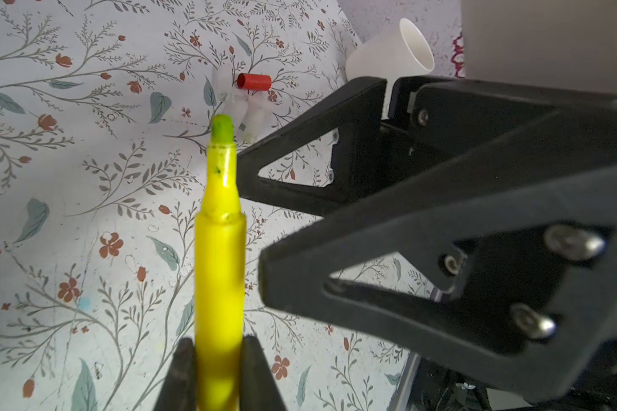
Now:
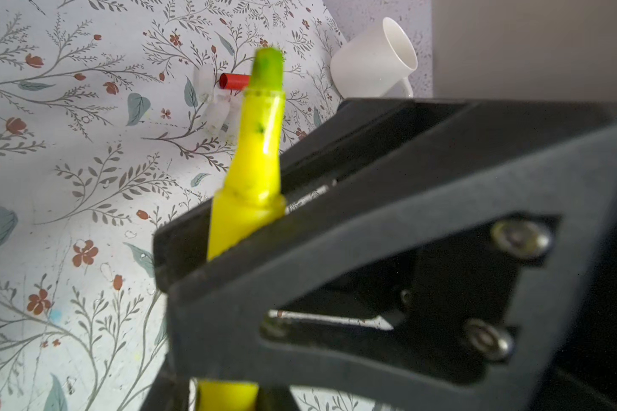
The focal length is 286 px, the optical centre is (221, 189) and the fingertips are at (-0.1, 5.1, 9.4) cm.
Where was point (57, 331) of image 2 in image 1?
[85, 319]
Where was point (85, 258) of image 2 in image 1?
[111, 249]
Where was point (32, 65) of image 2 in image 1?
[61, 64]
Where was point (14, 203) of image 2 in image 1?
[46, 196]
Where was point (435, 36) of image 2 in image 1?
[464, 35]
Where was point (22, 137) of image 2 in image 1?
[52, 133]
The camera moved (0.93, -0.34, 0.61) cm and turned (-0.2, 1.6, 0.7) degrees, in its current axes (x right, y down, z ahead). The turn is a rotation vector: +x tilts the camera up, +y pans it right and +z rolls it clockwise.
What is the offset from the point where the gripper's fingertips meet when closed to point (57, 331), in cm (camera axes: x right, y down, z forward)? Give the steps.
Match in image 1: (85, 319)
Lens distortion: small
Without the rotation = (85, 319) rotated by (0.2, -1.6, -0.7) degrees = (77, 321)
Shift in x = 77 − 57 = 20 px
Pixels from centre = 77 − 221 = -144 px
Depth = (focal length × move right − pixels from centre × move ahead) ÷ shift = (286 × 0.93 − (-144) × 0.61) ÷ 20 = (265.98 − (-87.84)) ÷ 20 = 353.82 ÷ 20 = 17.7 cm
Right of the camera ≈ -10.1 cm
Down from the camera ≈ 8.3 cm
From the fingertips = (right, down, depth) − fingertips = (-10.1, 8.3, 17.7) − (-0.1, 5.1, 9.4) = (-10.0, 3.2, 8.3) cm
Between the fingers? no
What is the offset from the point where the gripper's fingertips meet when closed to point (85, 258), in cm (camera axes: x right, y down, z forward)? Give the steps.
Match in image 1: (111, 249)
Lens distortion: small
Without the rotation = (111, 249) rotated by (0.2, -1.6, -0.7) degrees = (103, 250)
Shift in x = 103 − 85 = 18 px
Pixels from centre = 103 − 221 = -118 px
Depth = (focal length × move right − pixels from centre × move ahead) ÷ shift = (286 × 0.93 − (-118) × 0.61) ÷ 18 = (265.98 − (-71.98)) ÷ 18 = 337.96 ÷ 18 = 18.8 cm
Right of the camera ≈ -8.9 cm
Down from the camera ≈ 4.2 cm
From the fingertips = (right, down, depth) − fingertips = (-8.9, 4.2, 18.8) − (-0.1, 5.1, 9.4) = (-8.8, -0.9, 9.4) cm
Between the fingers? no
